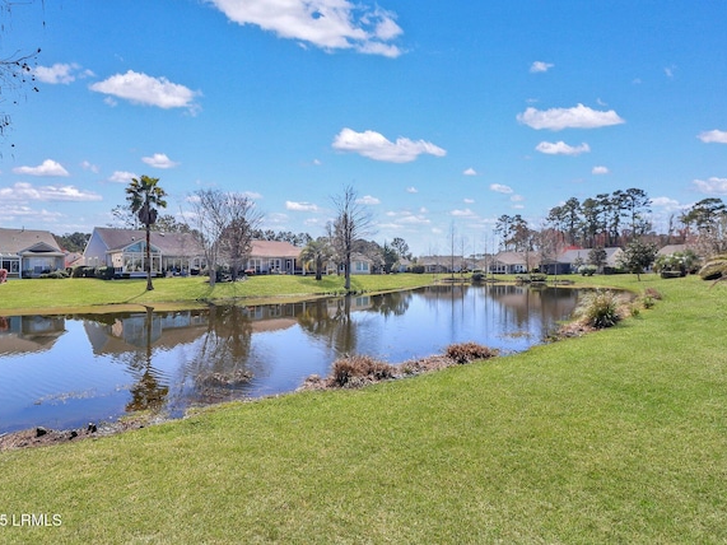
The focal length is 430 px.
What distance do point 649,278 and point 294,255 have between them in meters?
47.8

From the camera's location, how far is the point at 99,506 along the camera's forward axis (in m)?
4.78

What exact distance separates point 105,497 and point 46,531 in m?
0.67

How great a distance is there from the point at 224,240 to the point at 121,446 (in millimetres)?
40201

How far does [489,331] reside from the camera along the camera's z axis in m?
21.4

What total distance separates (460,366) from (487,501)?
8007mm

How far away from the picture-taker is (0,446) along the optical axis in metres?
7.57

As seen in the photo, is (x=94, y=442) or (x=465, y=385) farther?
(x=465, y=385)

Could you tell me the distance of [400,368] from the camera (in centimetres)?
1269

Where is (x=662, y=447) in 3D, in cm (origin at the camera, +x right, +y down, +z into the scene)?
(401, 235, 579)

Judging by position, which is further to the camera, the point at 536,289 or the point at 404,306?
the point at 536,289

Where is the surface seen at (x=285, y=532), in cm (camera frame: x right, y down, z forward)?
(-75, 253, 423)

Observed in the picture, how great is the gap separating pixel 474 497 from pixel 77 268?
51437 mm

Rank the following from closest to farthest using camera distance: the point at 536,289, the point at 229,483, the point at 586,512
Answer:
the point at 586,512
the point at 229,483
the point at 536,289

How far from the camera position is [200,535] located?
4.21 metres

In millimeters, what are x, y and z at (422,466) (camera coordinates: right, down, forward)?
(754, 2501, 5585)

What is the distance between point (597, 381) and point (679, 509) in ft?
16.2

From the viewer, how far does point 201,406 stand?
10210 millimetres

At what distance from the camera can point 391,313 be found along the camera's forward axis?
30.0m

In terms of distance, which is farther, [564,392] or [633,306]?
[633,306]

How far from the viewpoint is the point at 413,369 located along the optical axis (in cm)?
1259

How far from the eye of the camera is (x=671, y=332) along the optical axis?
13.8 metres

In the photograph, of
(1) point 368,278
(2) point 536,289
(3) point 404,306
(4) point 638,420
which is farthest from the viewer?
(1) point 368,278
